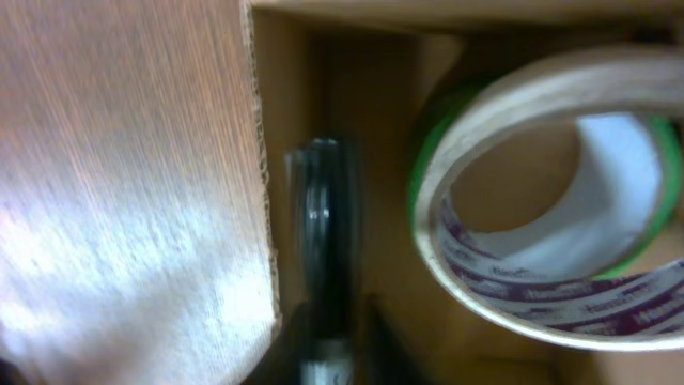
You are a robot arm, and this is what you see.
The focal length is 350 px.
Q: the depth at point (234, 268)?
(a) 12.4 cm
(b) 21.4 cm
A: b
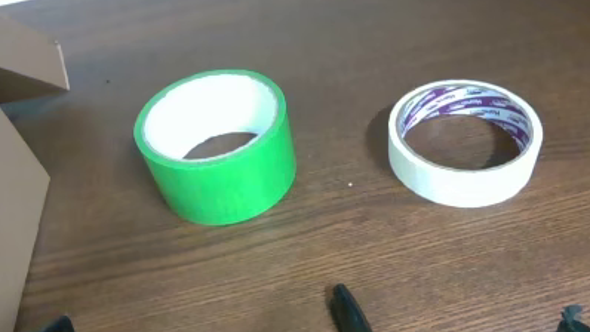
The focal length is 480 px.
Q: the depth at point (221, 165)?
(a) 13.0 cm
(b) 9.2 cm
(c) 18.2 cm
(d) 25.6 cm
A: d
